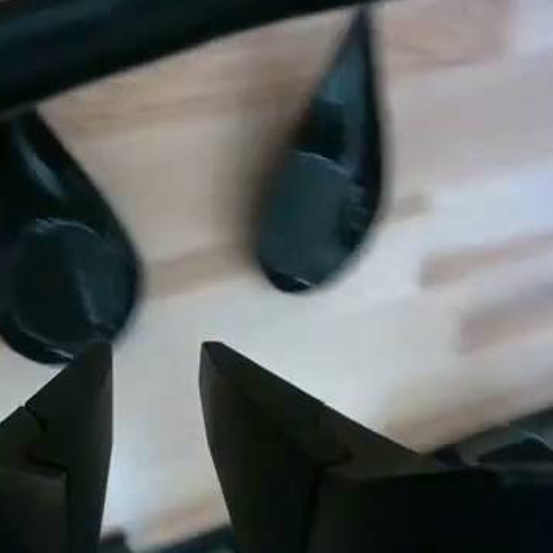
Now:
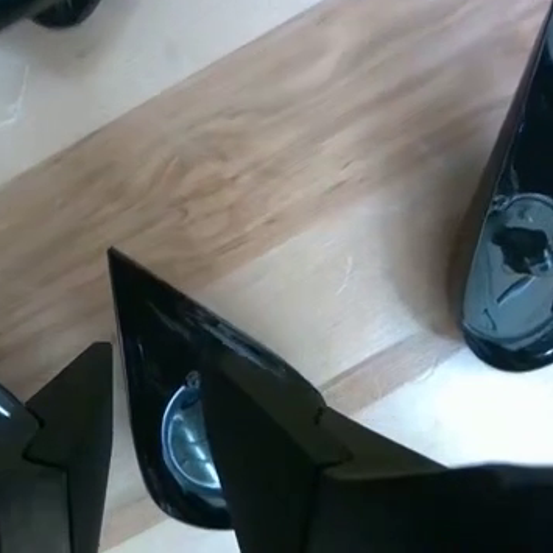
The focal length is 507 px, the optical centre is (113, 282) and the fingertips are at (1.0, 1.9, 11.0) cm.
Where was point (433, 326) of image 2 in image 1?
[237, 242]
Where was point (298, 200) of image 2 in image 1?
[167, 96]
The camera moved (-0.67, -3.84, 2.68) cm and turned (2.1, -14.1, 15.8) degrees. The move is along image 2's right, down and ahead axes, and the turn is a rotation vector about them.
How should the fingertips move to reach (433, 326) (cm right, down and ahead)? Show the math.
In image 1: (237, 242)
Lens distortion: small
Without the rotation = (237, 242) rotated by (-2.1, 14.1, -15.8) degrees = (363, 204)
Parallax in y = 204 - 326 = -122 px
Pixels from centre = 204 - 282 = -78 px
Depth = (focal length * move down - pixels from centre * move ahead) / parallax = (507 * (-3.84) - (-78) * 2.68) / (-122) = (-1946.88 - (-209.04)) / (-122) = -1737.84 / (-122) = 14.2 cm
Right of the camera = (x - centre x) * depth / focal length = (433 - 113) * 14.2 / 507 = 9.0 cm
Down from the camera = (y - centre y) * depth / focal length = (326 - 282) * 14.2 / 507 = 1.2 cm
Offset = (right, down, depth) - fingertips = (9.0, 1.2, 14.2) - (1.0, 1.9, 11.0) = (8.0, -0.7, 3.2) cm
Would the fingertips close on that exact spot? no
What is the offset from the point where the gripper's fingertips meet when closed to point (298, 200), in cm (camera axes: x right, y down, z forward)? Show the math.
In image 1: (167, 96)
Lens distortion: small
Without the rotation = (167, 96) rotated by (-2.1, 14.1, -15.8) degrees = (242, 83)
Parallax in y = 83 - 200 = -117 px
Pixels from centre = 83 - 282 = -199 px
Depth = (focal length * move down - pixels from centre * move ahead) / parallax = (507 * (-3.84) - (-199) * 2.68) / (-117) = (-1946.88 - (-533.32)) / (-117) = -1413.56 / (-117) = 12.1 cm
Right of the camera = (x - centre x) * depth / focal length = (298 - 113) * 12.1 / 507 = 4.4 cm
Down from the camera = (y - centre y) * depth / focal length = (200 - 282) * 12.1 / 507 = -2.0 cm
Offset = (right, down, depth) - fingertips = (4.4, -2.0, 12.1) - (1.0, 1.9, 11.0) = (3.4, -3.9, 1.1) cm
Would the fingertips close on that exact spot? no
